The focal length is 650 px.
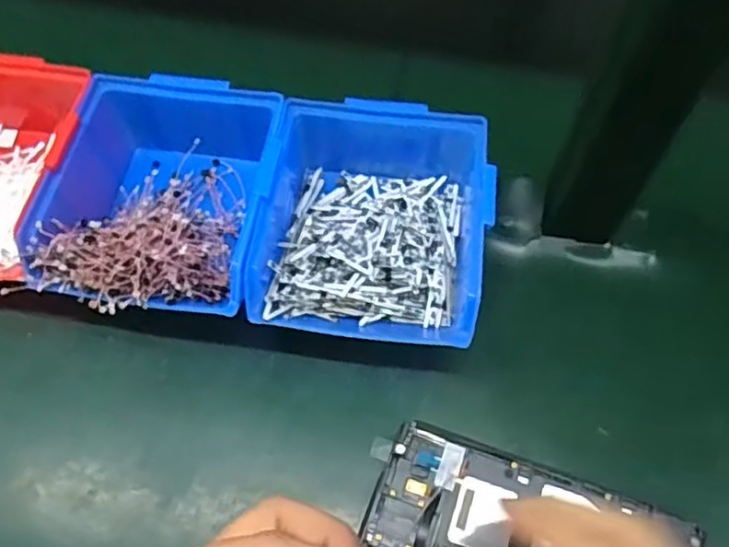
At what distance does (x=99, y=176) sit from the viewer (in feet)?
1.336

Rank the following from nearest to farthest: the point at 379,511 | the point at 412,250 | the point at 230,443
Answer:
the point at 379,511
the point at 230,443
the point at 412,250

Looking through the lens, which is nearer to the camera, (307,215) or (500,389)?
(500,389)

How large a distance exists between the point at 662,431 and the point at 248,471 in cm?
23.3

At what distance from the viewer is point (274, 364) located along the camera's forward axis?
377mm

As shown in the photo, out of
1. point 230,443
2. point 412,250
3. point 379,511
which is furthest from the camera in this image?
point 412,250

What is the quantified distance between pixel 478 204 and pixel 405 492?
0.505 feet

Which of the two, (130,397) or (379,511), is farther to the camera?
(130,397)

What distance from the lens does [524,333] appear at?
1.257 feet

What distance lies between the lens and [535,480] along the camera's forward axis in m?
0.319

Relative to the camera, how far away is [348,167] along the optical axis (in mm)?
431

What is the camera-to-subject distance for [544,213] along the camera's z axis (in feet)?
1.343

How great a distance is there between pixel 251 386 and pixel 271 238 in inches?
3.42

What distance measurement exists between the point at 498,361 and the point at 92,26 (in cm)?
51.4

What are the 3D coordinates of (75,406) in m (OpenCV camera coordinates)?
(-0.162, 0.074, 0.362)

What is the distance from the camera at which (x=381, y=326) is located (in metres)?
0.370

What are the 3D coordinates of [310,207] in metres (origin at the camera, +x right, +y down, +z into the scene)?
(-0.034, -0.042, 0.414)

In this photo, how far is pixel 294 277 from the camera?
37.7cm

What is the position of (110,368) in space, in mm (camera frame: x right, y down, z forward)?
(-146, 55, 372)

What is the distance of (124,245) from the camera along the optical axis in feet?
1.173

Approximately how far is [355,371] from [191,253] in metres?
0.116

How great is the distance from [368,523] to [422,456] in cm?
4.2
